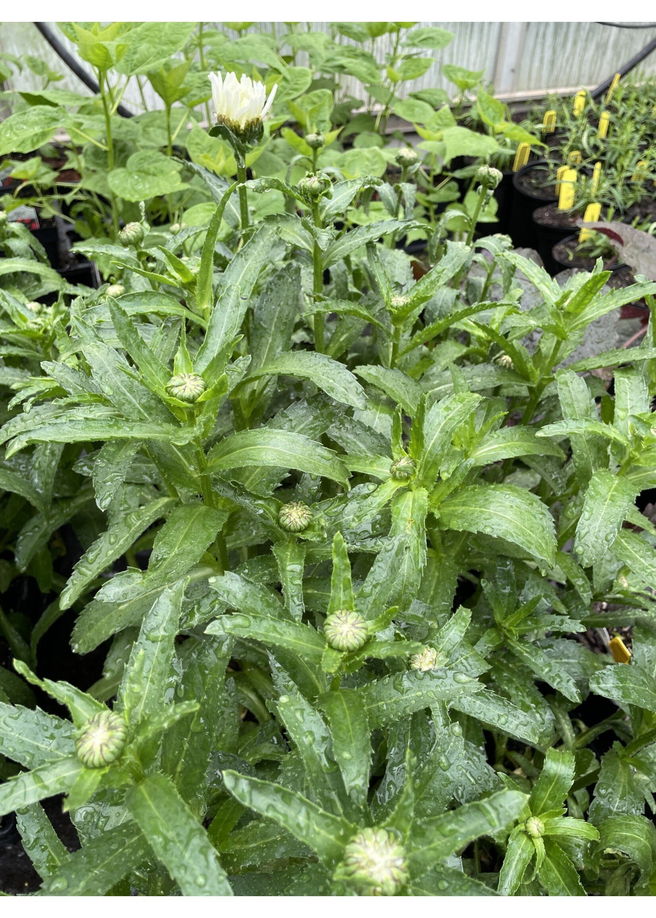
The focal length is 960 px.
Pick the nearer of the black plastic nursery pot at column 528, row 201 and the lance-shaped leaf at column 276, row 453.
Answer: The lance-shaped leaf.
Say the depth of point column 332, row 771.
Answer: That's 52.8 cm.
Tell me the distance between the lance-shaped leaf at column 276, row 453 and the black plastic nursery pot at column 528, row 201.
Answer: 106.1 cm
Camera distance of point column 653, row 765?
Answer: About 66.6 cm from the camera.
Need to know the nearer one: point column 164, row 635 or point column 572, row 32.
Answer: Point column 164, row 635 is closest.
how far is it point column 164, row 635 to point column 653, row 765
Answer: Best guess: 36.0 cm.
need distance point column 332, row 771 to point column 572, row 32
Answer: Looks like 173.8 cm.
